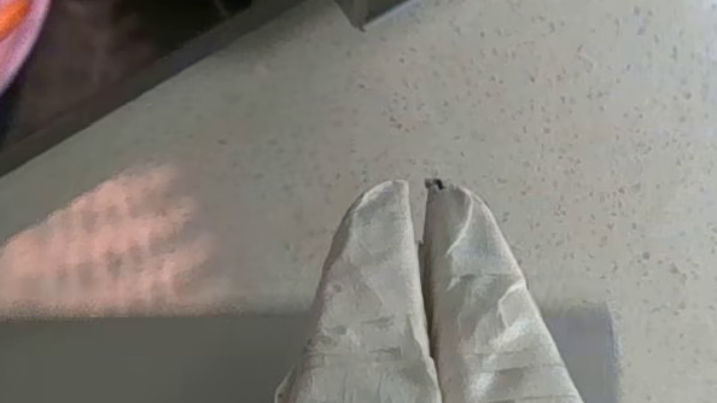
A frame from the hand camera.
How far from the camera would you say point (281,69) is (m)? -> It's 0.446 m away.
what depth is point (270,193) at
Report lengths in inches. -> Its depth is about 17.2 in.
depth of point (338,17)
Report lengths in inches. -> I'd say 17.7 in.
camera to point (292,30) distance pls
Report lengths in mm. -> Close to 448 mm.
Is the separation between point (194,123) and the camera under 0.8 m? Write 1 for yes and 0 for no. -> 1
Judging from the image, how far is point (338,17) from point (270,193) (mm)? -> About 108 mm.
